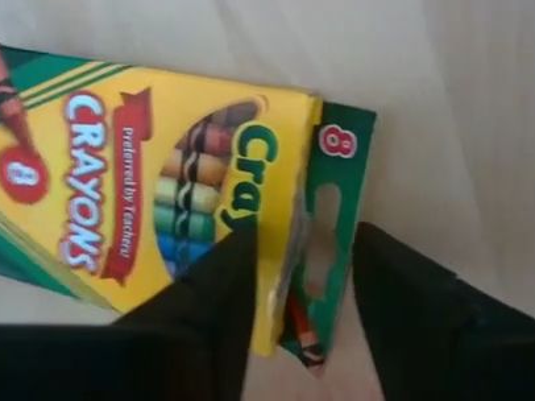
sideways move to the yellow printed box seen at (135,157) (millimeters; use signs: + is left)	+41
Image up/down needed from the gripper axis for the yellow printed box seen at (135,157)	up
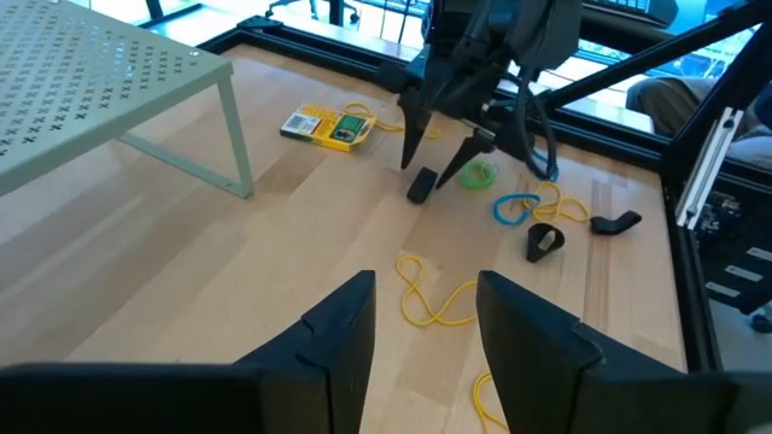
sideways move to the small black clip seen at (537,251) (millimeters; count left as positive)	-144
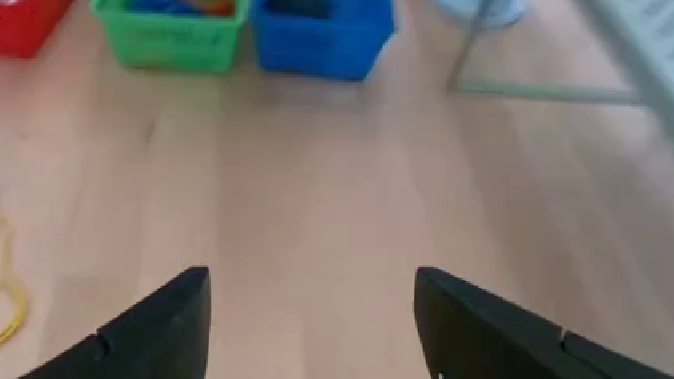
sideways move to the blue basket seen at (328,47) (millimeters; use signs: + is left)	-34
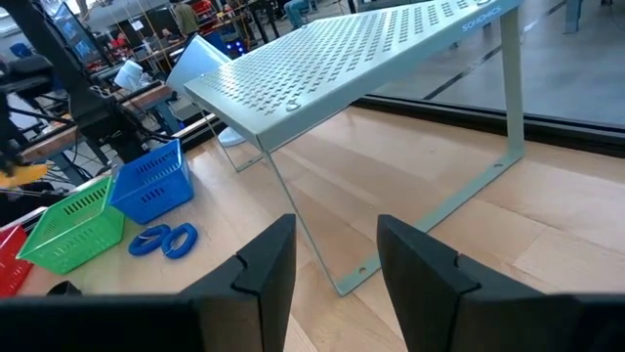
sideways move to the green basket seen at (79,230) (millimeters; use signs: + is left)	+319
